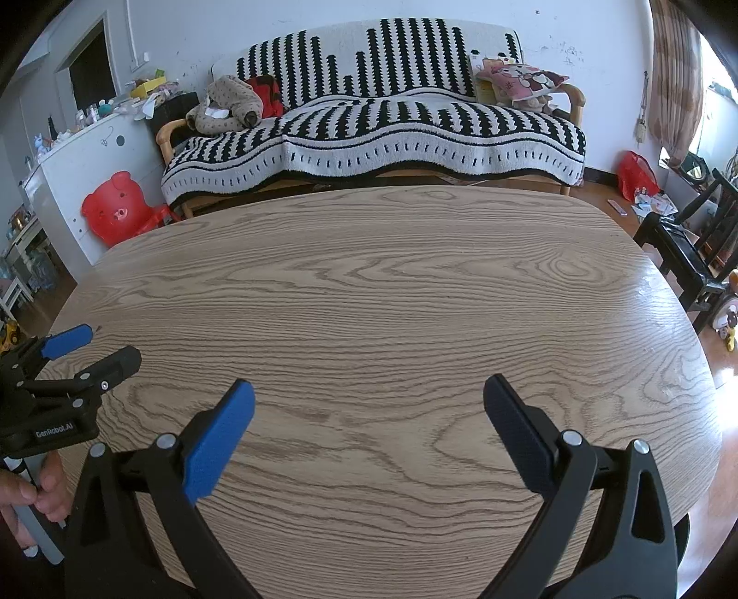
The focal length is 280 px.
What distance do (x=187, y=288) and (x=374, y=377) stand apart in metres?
0.283

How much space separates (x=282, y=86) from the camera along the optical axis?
40.67 inches

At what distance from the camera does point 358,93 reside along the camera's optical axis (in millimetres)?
1039

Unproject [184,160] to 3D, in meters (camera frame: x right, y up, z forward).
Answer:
(-0.731, 0.560, 0.836)

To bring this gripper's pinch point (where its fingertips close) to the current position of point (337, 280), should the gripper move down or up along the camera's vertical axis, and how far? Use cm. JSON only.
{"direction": "up", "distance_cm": 6.0}

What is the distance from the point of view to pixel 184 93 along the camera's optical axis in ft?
3.407

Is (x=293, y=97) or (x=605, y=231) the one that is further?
(x=293, y=97)

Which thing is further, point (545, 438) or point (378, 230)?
point (378, 230)

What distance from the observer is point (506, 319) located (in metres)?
0.244

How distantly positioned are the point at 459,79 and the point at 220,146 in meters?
1.076

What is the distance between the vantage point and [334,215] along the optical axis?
0.395 meters

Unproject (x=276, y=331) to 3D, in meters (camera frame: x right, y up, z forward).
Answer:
(-0.091, -0.028, 0.264)

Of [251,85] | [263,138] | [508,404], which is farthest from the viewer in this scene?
[251,85]

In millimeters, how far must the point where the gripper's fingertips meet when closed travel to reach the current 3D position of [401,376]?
96

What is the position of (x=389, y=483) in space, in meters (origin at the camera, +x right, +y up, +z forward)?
(0.013, -0.123, 0.164)

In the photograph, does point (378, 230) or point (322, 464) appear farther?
point (378, 230)

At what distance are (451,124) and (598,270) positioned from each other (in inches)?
26.74

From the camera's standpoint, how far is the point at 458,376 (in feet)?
0.701

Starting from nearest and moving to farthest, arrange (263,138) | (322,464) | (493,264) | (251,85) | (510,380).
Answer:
(322,464), (510,380), (493,264), (263,138), (251,85)

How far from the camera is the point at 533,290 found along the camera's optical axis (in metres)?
0.263

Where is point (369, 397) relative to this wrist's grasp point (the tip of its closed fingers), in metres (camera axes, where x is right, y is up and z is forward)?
(-0.002, -0.037, 0.081)

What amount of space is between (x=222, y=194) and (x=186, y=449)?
3.557 feet

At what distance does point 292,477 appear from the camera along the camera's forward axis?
0.171 meters

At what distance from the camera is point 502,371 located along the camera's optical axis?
8.26 inches

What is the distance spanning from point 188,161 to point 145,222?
34.6cm

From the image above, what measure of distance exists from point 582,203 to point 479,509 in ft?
1.644

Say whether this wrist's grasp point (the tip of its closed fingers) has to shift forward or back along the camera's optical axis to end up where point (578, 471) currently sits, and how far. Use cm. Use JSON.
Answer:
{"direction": "back", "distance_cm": 8.1}
